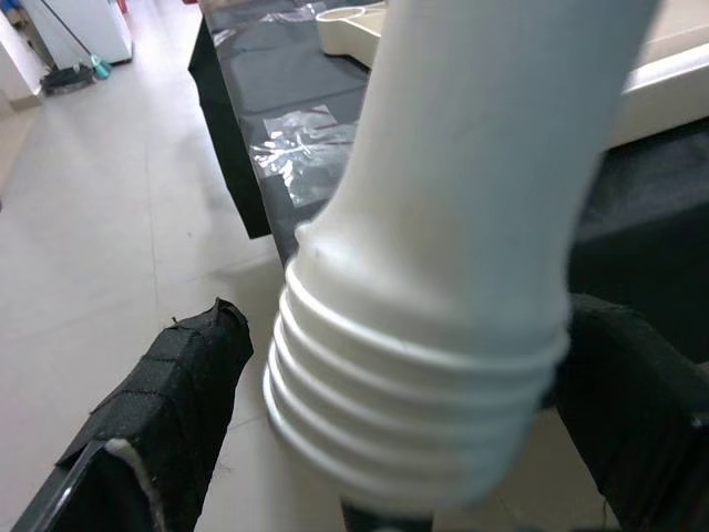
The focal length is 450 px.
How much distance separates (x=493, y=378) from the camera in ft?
0.223

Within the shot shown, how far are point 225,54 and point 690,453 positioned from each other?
0.541 metres

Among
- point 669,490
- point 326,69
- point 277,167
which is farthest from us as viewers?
point 326,69

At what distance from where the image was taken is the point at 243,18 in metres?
0.609

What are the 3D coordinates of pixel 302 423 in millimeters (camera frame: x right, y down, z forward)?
(-10, 26, 76)

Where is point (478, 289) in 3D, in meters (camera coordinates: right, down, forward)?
(0.017, 0.003, 0.065)

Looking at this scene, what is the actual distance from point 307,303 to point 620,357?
51 mm

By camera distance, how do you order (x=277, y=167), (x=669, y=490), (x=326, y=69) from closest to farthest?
(x=669, y=490)
(x=277, y=167)
(x=326, y=69)

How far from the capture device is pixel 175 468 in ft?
0.222

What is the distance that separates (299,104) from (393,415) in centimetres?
32.1

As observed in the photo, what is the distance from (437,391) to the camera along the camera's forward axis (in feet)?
0.212

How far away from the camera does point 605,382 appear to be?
0.239 ft

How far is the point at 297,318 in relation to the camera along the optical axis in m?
0.077

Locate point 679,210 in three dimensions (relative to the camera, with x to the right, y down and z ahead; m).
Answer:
(0.131, -0.023, 0.184)

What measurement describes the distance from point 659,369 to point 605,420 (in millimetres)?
13

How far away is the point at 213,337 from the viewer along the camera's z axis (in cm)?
8.0

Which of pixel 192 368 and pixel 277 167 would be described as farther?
pixel 277 167

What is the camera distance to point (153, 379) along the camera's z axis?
0.069 m

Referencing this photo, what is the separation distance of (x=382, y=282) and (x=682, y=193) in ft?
0.613

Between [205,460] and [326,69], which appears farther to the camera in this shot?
[326,69]

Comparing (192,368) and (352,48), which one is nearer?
(192,368)

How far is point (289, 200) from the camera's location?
0.817 ft

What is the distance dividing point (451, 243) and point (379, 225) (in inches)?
0.43
